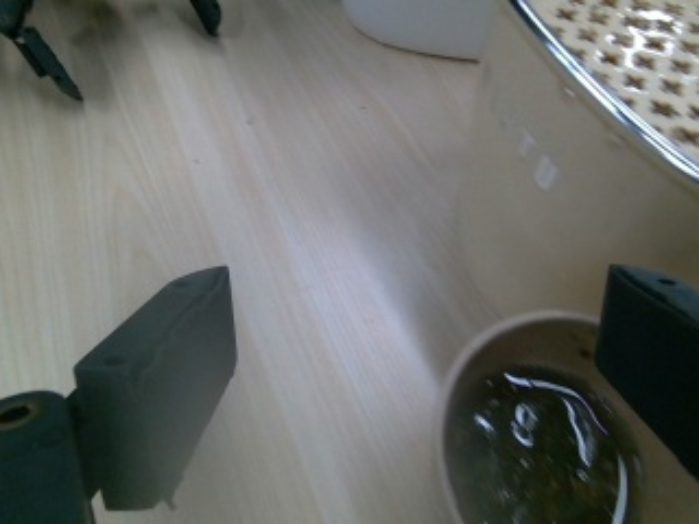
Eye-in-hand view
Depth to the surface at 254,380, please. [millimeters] 208
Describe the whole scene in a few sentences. Two dark gripper jaws frame a light wood-grain surface seen from above. At the lower right is a round cup holding dark, shiny liquid, next to a larger beige container with a shiny metallic rim and a top patterned with small brown star or cross shapes. Part of a white object and some black pointed parts are visible along the top edge.
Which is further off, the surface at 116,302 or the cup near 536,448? surface at 116,302
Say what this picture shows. A robot gripper's dark jaws are open above a pale wood-grain surface, with a round cup of dark liquid near the right jaw and a larger beige container behind it.
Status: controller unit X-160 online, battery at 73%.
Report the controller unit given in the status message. X-160
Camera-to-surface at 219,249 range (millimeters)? 240
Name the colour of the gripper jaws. Dark grey, nearly black
